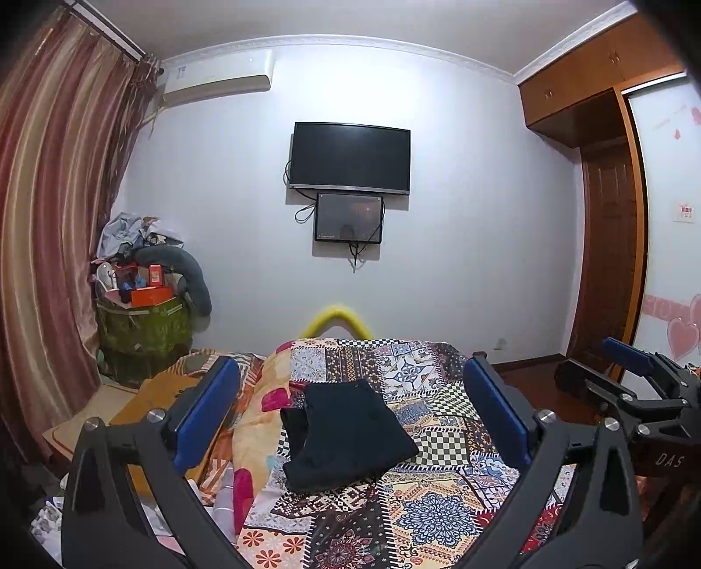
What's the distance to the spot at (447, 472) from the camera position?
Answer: 0.42 m
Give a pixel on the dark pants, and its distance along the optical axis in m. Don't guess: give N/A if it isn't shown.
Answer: (345, 435), 0.49 m
